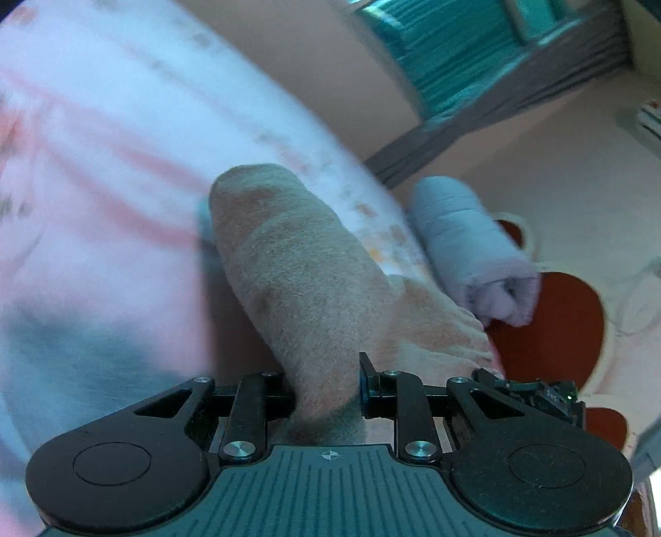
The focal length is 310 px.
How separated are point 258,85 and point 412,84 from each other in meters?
1.095

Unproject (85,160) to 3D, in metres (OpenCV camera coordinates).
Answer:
(-0.158, -0.081, 0.138)

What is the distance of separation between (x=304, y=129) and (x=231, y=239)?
2.004 feet

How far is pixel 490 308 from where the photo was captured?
3.364 ft

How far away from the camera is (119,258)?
13.8 cm

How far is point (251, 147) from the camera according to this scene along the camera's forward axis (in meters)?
0.358

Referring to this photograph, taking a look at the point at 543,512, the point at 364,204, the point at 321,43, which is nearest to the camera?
the point at 543,512

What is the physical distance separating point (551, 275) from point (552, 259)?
0.419 feet

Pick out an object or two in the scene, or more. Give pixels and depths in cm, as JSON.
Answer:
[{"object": "rolled pale lavender cloth", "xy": [474, 252], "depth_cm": 90.7}, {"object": "pants", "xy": [298, 281], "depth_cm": 14.9}]

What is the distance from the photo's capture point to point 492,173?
1.648 metres

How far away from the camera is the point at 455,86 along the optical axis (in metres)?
1.407

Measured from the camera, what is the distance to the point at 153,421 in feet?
0.214

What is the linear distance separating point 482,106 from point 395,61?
0.536 metres

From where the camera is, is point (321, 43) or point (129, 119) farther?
point (321, 43)

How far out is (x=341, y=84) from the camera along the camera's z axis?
1251mm

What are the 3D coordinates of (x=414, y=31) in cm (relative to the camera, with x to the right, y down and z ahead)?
(44.3, -136.3, 118.4)

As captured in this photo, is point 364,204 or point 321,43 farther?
point 321,43

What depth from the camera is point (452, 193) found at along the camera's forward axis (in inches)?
43.57
